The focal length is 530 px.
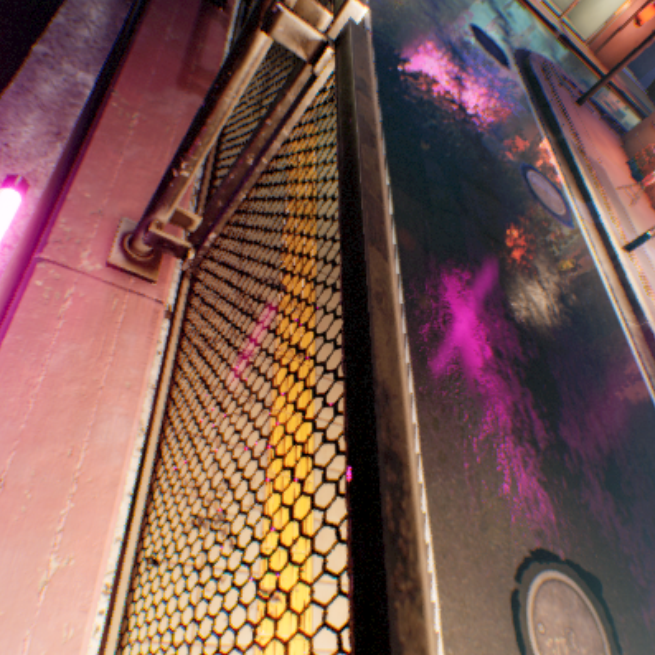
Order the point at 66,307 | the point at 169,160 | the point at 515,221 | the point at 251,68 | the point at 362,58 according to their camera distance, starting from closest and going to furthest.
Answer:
the point at 362,58 < the point at 251,68 < the point at 66,307 < the point at 169,160 < the point at 515,221

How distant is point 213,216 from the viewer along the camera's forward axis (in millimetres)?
2154

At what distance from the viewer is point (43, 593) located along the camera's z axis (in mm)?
1447

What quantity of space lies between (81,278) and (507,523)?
13.2 ft

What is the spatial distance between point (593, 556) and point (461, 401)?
1.97 meters

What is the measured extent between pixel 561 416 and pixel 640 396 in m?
2.54

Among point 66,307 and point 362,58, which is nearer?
point 362,58

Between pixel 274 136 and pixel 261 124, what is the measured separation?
25cm

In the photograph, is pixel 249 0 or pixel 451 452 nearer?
pixel 249 0

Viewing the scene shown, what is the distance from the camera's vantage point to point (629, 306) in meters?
9.35

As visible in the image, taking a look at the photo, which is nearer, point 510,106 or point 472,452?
point 472,452

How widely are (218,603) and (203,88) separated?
281 centimetres

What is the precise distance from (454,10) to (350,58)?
46.9ft

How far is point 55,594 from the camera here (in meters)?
1.46

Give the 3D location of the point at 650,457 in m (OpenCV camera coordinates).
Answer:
(4.28, 1.73, 6.82)

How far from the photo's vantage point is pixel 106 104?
8.43ft

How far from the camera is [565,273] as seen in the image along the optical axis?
332 inches

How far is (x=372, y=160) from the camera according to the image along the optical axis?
3.53 ft

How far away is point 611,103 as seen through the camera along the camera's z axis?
69.6 feet

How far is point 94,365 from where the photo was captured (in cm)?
186

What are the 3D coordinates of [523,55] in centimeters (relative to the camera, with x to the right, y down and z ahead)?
(581, -800, 1547)

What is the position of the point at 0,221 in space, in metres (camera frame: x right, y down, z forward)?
(-1.31, -0.42, 2.18)

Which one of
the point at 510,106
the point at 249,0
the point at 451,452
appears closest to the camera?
the point at 249,0
